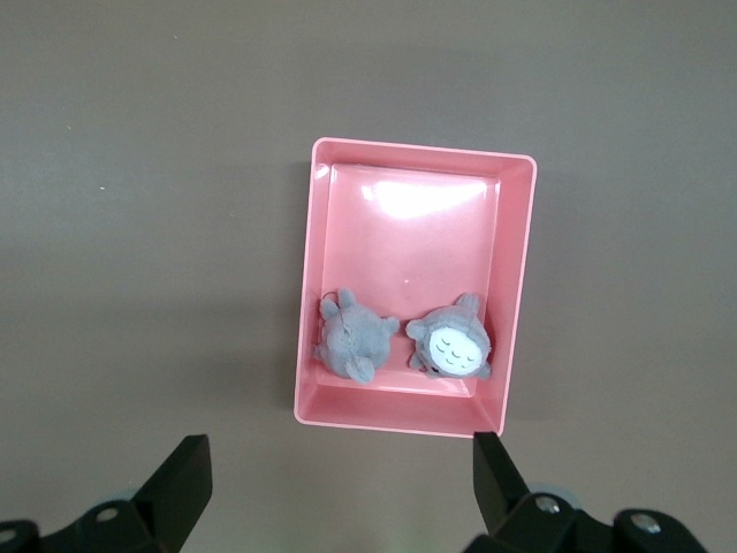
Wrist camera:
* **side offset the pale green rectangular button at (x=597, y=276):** not in frame
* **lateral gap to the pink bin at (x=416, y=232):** 7.3 cm right
